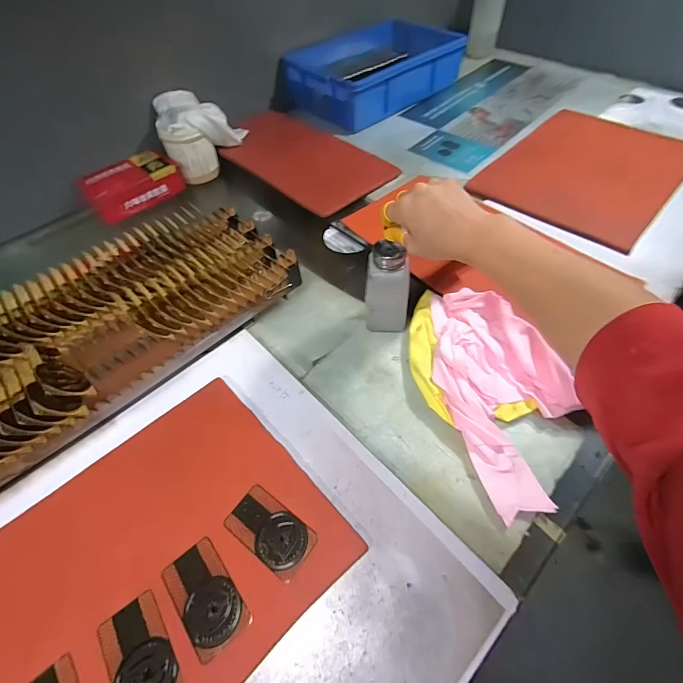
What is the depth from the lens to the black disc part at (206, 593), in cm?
34.0
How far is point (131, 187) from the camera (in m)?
0.71
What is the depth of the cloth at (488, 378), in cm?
44.5
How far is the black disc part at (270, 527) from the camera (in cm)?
37.1
